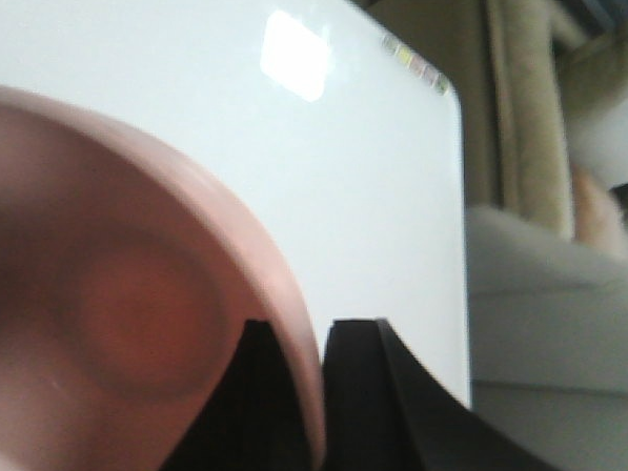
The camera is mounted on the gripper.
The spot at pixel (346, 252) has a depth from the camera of 0.572 metres.
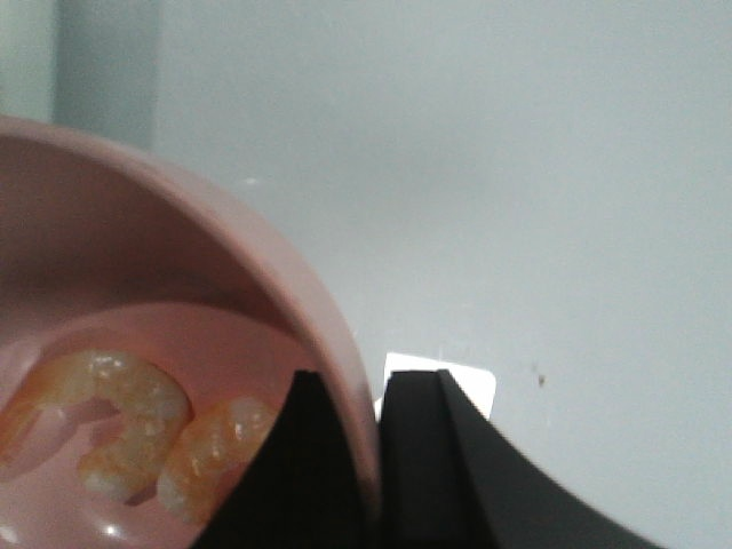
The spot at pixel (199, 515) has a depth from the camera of 0.145 metres.
